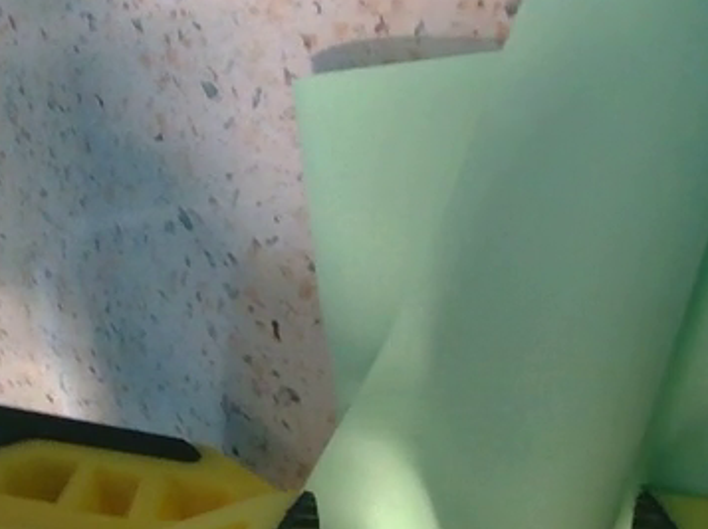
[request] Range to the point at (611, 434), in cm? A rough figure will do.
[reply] approximately 8 cm
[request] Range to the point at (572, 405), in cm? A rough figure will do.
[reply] approximately 8 cm
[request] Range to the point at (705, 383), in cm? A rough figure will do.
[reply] approximately 8 cm
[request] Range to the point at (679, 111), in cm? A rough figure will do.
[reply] approximately 7 cm
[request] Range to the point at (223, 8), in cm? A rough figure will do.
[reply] approximately 13 cm
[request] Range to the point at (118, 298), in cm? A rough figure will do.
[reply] approximately 18 cm
